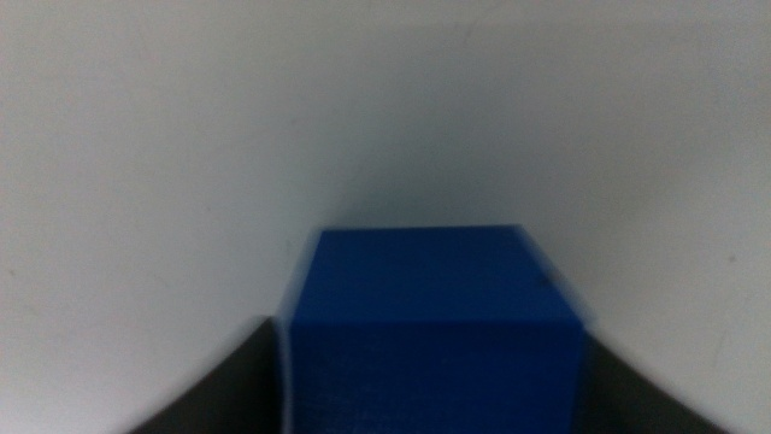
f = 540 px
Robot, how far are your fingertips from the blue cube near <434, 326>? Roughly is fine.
The fingertips are 3 centimetres from the blue cube near <434, 326>.
